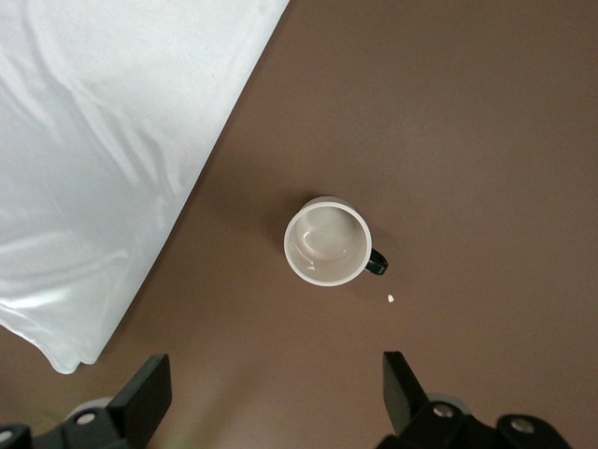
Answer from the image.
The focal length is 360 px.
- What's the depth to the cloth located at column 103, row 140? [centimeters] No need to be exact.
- 47 centimeters from the camera.
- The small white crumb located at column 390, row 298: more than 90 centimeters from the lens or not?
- no
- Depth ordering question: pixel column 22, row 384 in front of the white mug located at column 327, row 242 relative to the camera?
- no
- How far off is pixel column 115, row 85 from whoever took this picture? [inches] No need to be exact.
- Looks like 18 inches.
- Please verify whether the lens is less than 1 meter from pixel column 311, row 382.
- yes
